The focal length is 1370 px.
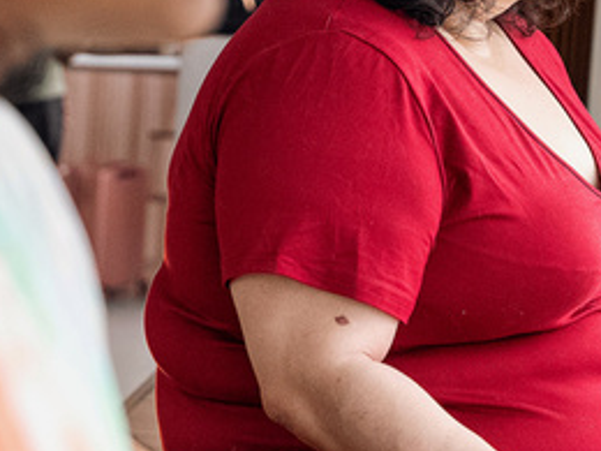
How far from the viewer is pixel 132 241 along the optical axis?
3015 millimetres

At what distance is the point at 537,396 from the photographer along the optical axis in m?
1.38

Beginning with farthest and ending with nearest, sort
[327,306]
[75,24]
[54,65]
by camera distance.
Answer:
[327,306] → [54,65] → [75,24]

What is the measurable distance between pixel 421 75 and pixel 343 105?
0.10 metres

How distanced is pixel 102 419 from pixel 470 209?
0.87m

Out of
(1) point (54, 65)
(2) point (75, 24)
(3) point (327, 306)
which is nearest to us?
(2) point (75, 24)

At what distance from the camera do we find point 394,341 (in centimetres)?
137

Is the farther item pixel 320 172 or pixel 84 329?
pixel 320 172

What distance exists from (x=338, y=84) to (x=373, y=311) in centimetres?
22

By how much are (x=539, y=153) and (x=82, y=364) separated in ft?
3.07

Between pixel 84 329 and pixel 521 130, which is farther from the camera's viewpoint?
pixel 521 130

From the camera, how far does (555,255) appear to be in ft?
4.47

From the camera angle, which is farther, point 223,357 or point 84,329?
point 223,357

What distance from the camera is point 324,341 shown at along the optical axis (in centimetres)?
126

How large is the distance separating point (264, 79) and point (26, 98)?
0.75 meters

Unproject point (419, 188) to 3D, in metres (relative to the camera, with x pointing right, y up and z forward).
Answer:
(0.11, 0.04, 1.29)

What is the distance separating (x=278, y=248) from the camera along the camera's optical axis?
4.11ft

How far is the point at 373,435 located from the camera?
125 centimetres

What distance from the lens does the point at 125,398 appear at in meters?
3.17

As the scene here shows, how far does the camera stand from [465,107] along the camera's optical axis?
1372 mm

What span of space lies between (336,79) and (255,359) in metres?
0.28

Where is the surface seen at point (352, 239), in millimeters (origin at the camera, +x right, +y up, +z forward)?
(48, -12, 1257)

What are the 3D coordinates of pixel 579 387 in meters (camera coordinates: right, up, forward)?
(0.29, -0.17, 1.41)
